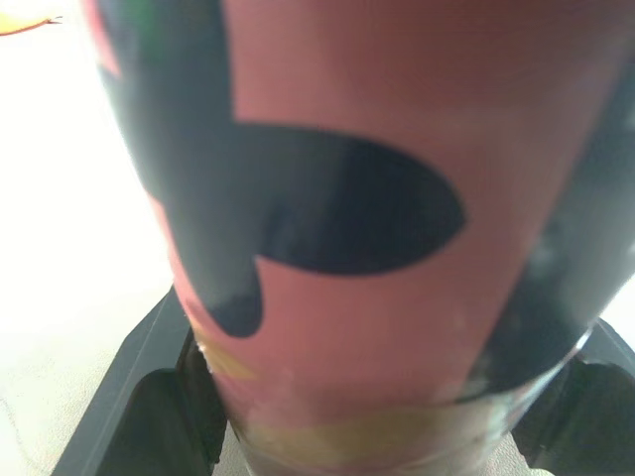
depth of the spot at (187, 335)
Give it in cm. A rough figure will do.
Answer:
In this image, the depth of the spot at (187, 335) is roughly 6 centimeters.
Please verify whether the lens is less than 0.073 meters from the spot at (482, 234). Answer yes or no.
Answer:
Yes.
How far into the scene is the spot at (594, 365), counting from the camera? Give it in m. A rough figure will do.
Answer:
The range from the camera to the spot at (594, 365) is 0.06 meters.
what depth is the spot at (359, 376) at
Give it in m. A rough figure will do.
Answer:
The spot at (359, 376) is at a depth of 0.06 meters.
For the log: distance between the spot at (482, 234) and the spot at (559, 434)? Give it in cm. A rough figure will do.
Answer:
As the crow flies, the spot at (482, 234) to the spot at (559, 434) is 5 centimeters.
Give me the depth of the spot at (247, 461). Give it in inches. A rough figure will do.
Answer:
The spot at (247, 461) has a depth from the camera of 3 inches.
